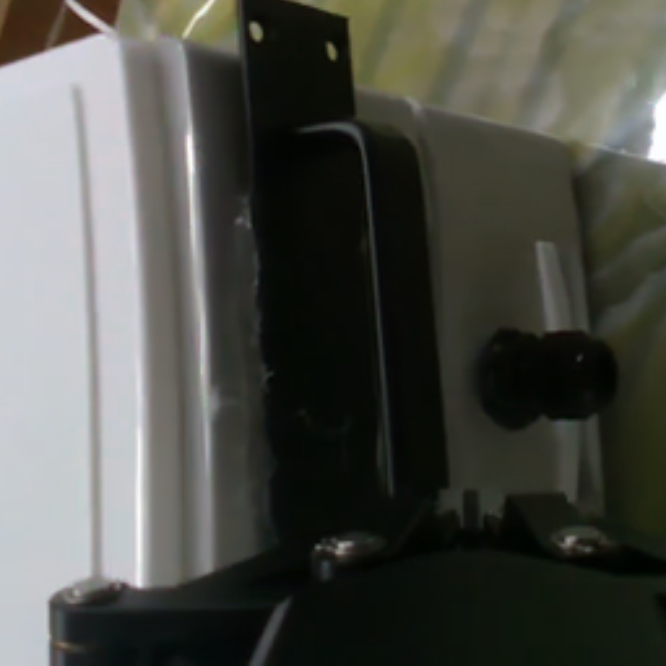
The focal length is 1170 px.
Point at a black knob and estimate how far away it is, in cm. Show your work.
Position in the image: (547, 370)
Opposite edges: (479, 379), (617, 379)
Size in pixels = 617 - 479 = 138 px
True size: about 3.9 cm
Distance = focal length * true size / size in pixels = 1170 * 3.9 / 138 = 33.1 cm
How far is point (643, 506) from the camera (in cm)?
39.8
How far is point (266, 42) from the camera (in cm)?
26.9
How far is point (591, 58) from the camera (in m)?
0.425
